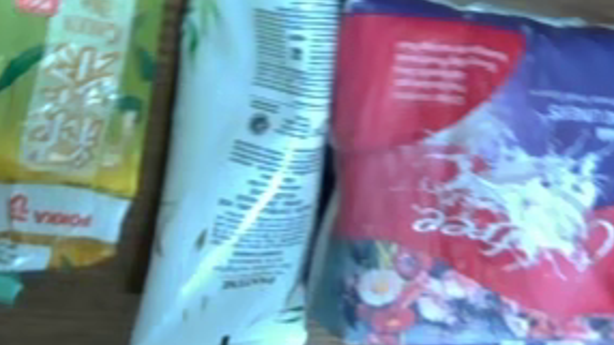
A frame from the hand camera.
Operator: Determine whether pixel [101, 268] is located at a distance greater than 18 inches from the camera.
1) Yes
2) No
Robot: 2
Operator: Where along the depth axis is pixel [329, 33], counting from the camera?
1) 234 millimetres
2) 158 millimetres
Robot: 1
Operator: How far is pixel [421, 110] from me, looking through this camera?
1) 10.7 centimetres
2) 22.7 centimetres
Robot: 2
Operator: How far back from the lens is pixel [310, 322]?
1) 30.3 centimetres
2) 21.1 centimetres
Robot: 1
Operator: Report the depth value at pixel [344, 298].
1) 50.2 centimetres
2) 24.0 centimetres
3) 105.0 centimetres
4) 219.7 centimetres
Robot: 2
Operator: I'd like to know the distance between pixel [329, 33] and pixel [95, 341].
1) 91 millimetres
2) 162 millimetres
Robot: 2
